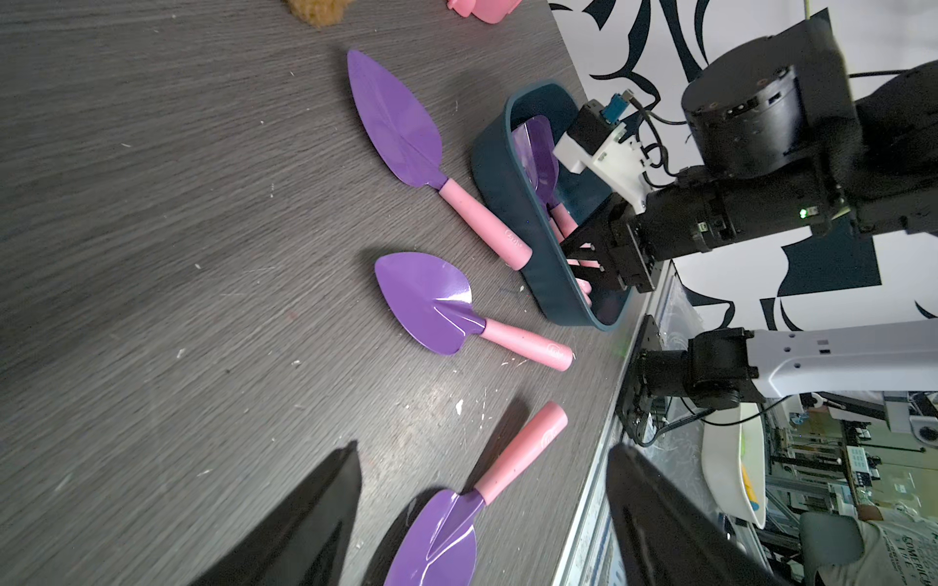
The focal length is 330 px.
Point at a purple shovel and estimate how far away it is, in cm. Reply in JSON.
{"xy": [435, 560], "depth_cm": 23.2}
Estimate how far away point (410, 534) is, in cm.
21.8
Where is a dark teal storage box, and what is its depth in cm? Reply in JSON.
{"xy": [500, 176], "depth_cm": 31.2}
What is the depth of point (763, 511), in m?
0.612
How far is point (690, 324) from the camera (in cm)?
70.1
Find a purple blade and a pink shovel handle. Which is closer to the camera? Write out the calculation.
Purple blade: pixel (402, 131), depth ≈ 26.5 cm
Pink shovel handle: pixel (503, 240), depth ≈ 30.5 cm
Compare the depths: 26.5 < 30.5
Closer: purple blade
